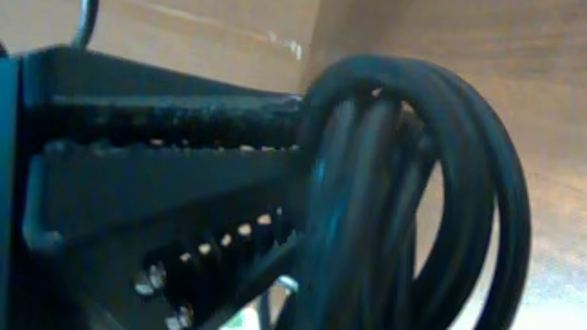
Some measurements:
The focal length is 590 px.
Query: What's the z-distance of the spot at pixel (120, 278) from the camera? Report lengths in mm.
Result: Around 114 millimetres.
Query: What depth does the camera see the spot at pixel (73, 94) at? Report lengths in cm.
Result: Around 12.3 centimetres.
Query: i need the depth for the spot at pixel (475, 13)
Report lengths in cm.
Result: Approximately 44.2 centimetres.
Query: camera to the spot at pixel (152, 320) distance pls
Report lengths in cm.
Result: The camera is 12.9 centimetres from the spot at pixel (152, 320).
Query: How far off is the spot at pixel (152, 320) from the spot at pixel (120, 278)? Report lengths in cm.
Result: Estimated: 1.9 centimetres.
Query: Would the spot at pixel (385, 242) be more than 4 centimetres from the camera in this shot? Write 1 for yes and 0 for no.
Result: 1
